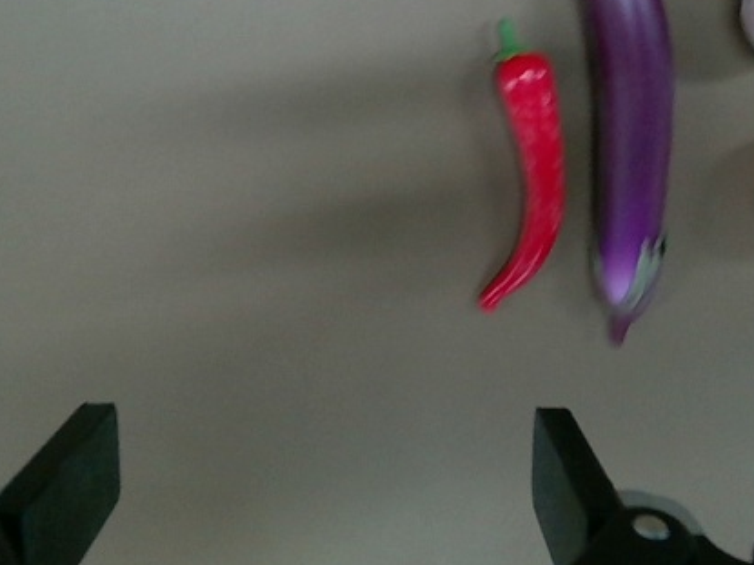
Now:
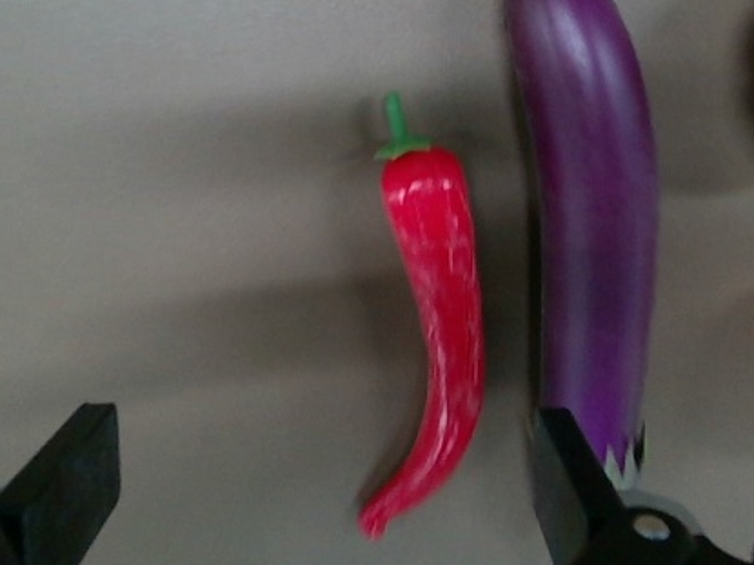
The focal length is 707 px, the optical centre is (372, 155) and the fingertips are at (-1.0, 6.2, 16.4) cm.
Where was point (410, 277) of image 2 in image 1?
[516, 136]
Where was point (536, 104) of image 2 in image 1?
[596, 25]
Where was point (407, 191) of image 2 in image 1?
[515, 81]
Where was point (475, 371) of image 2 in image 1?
[558, 194]
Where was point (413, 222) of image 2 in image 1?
[518, 100]
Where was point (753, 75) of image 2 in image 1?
[736, 0]
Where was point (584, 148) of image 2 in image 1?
[626, 54]
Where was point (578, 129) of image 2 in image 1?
[623, 41]
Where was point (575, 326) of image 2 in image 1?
[621, 164]
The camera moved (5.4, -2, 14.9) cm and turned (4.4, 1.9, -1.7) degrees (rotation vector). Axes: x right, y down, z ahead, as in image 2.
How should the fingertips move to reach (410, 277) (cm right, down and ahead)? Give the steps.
Same point in image 1: (516, 136)
Lens distortion: small
Without the rotation = (516, 136) rotated by (-4.4, -1.9, 1.7) degrees = (492, 194)
Disparity in y = 194 - 277 = -83 px
Pixels from centre = 194 - 155 = 39 px
Depth = (focal length * move down - pixels from centre * move ahead) / disparity = (707 * (-2) - 39 * 14.9) / (-83) = (-1414 - 581.1) / (-83) = -1995.1 / (-83) = 24.0 cm
Right of the camera = (x - centre x) * depth / focal length = (410 - 372) * 24.0 / 707 = 1.3 cm
Down from the camera = (y - centre y) * depth / focal length = (277 - 155) * 24.0 / 707 = 4.1 cm
Offset = (right, down, depth) - fingertips = (1.3, 4.1, 24.0) - (-1.0, 6.2, 16.4) = (2.3, -2.1, 7.6) cm
Between the fingers? no
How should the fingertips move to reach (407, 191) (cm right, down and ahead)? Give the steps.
Same point in image 1: (515, 81)
Lens distortion: small
Without the rotation = (515, 81) rotated by (-4.4, -1.9, 1.7) degrees = (491, 140)
Disparity in x = 491 - 407 = 84 px
Pixels from centre = 491 - 372 = 119 px
Depth = (focal length * move right - pixels from centre * move ahead) / disparity = (707 * 5.4 - 119 * 14.9) / 84 = (3817.8 - 1773.1) / 84 = 2044.7 / 84 = 24.3 cm
Right of the camera = (x - centre x) * depth / focal length = (407 - 372) * 24.3 / 707 = 1.2 cm
Down from the camera = (y - centre y) * depth / focal length = (191 - 155) * 24.3 / 707 = 1.2 cm
Offset = (right, down, depth) - fingertips = (1.2, 1.2, 24.3) - (-1.0, 6.2, 16.4) = (2.2, -5.0, 7.9) cm
Between the fingers? no
